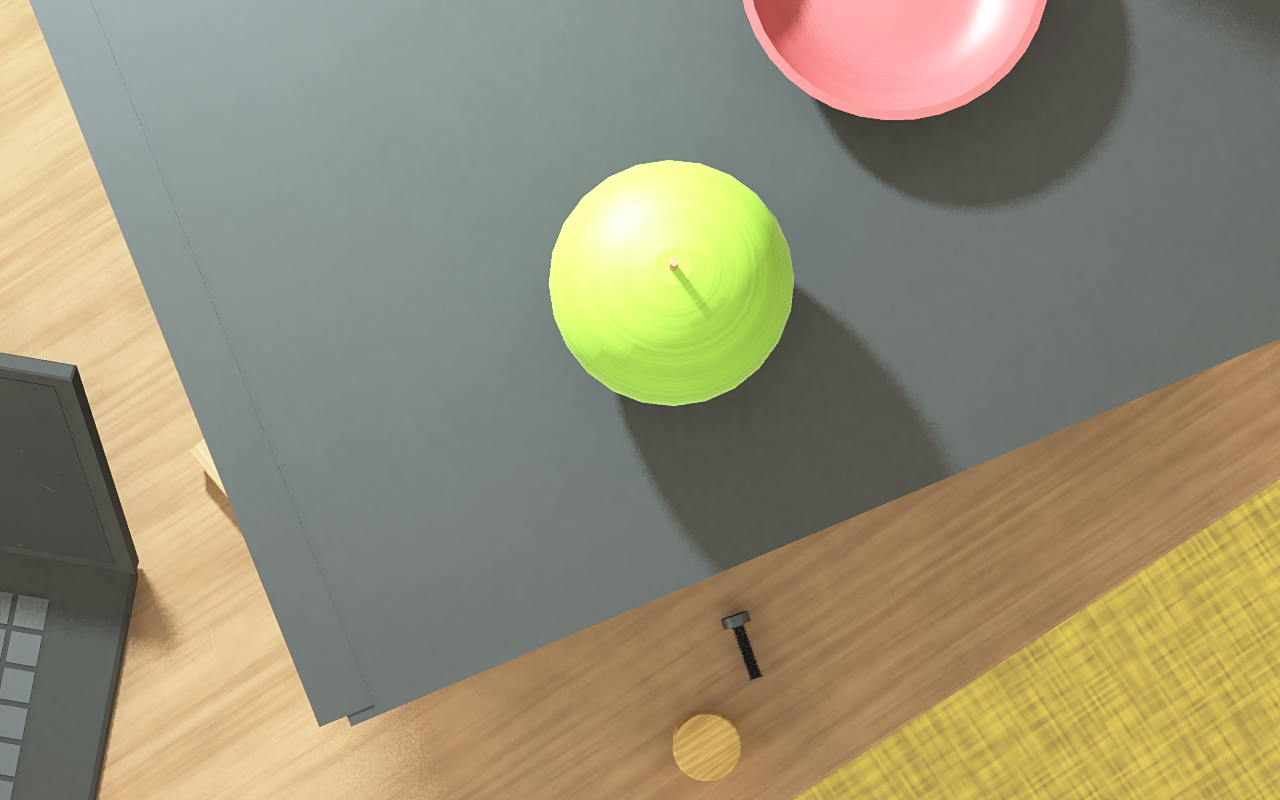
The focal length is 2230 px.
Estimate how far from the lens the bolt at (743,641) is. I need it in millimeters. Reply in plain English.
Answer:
I'd estimate 1160 mm.
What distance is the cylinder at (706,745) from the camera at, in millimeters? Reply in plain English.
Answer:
1138 mm or so.
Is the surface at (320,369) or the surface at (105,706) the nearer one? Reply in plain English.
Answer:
The surface at (320,369), I think.
